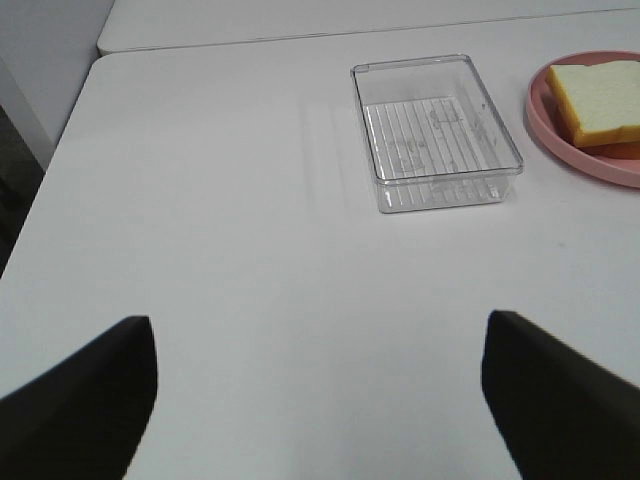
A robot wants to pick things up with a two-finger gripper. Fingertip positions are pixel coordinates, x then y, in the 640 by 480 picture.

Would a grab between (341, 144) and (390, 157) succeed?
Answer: No

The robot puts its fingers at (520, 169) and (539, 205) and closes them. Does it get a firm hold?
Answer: No

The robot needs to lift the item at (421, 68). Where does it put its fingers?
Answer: [[461, 139], [519, 139]]

